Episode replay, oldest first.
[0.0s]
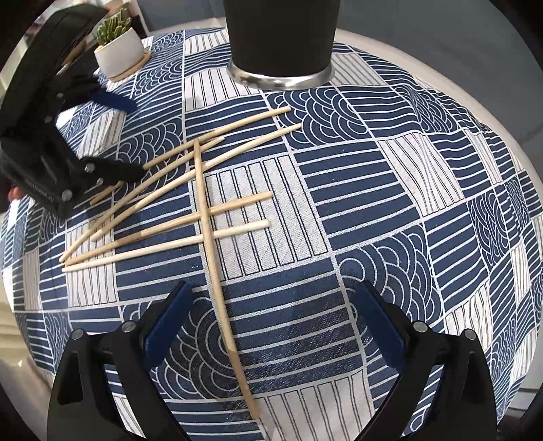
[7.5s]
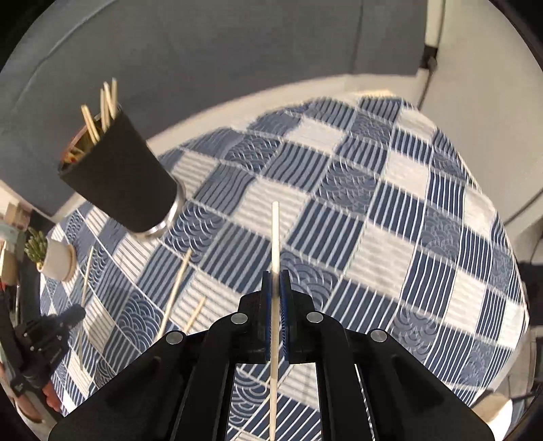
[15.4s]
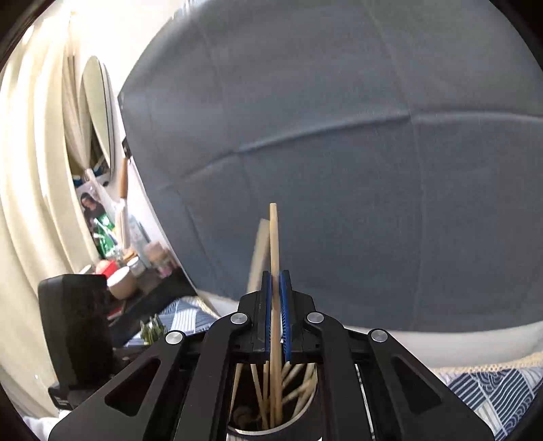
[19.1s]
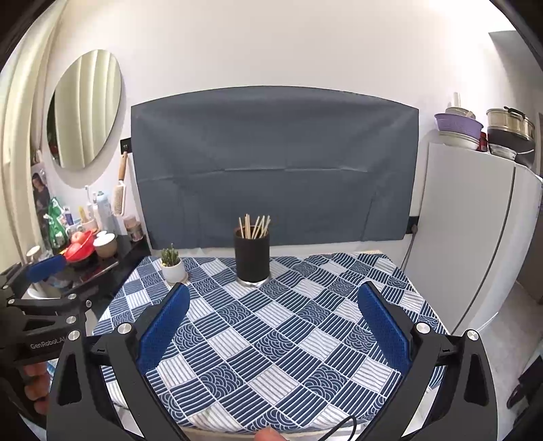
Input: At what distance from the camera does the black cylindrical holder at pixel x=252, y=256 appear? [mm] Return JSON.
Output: {"result_mm": 593}
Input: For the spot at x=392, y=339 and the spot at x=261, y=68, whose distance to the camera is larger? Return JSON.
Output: {"result": "spot at x=261, y=68"}
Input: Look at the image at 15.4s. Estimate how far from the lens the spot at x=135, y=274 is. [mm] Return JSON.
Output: {"result_mm": 606}
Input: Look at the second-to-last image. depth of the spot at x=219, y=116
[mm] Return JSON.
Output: {"result_mm": 245}
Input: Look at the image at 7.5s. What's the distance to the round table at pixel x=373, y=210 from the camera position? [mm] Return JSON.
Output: {"result_mm": 239}
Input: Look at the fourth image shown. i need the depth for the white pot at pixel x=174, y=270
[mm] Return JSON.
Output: {"result_mm": 592}
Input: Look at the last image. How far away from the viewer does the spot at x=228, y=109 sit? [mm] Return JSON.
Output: {"result_mm": 628}
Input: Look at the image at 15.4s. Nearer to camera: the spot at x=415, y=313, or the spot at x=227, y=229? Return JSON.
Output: {"result": "spot at x=415, y=313"}
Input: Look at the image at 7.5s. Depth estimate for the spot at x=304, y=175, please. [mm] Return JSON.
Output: {"result_mm": 272}
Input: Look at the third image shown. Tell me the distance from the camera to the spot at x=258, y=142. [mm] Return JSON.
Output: {"result_mm": 235}
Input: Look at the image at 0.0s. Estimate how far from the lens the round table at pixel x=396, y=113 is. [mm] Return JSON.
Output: {"result_mm": 157}
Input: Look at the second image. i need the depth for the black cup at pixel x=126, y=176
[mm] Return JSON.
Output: {"result_mm": 181}
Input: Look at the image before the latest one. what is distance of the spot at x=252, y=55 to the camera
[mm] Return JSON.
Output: {"result_mm": 178}
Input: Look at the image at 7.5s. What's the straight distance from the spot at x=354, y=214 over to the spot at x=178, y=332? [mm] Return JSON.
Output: {"result_mm": 227}
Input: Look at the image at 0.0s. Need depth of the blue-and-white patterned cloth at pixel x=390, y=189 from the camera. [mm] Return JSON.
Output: {"result_mm": 133}
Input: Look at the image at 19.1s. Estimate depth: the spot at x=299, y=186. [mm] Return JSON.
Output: {"result_mm": 748}
